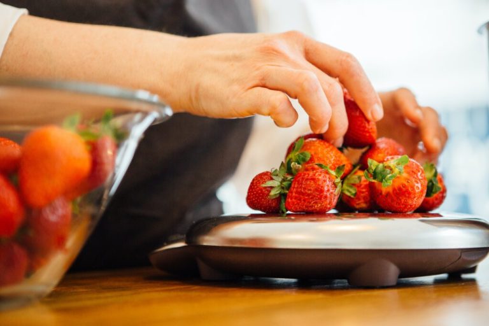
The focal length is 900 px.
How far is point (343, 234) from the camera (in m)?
0.643
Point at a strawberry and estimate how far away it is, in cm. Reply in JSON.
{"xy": [51, 164], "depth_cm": 51.7}
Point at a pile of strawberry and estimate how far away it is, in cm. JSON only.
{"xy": [346, 179], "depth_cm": 71.4}
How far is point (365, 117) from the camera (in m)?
0.770
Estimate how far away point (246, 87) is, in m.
0.724
